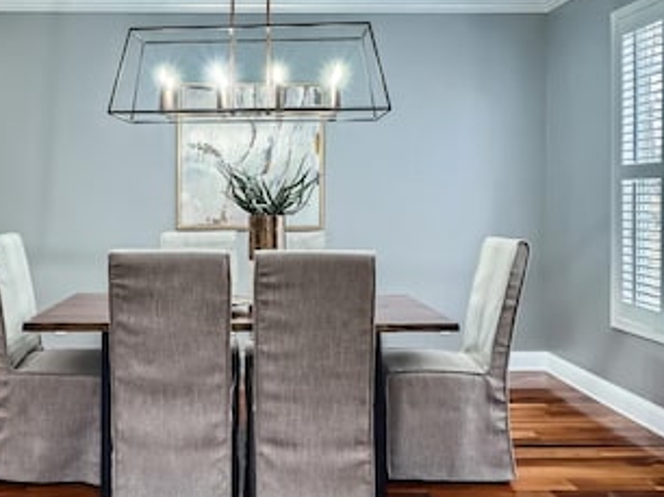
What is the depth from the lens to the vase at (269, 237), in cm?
346.1
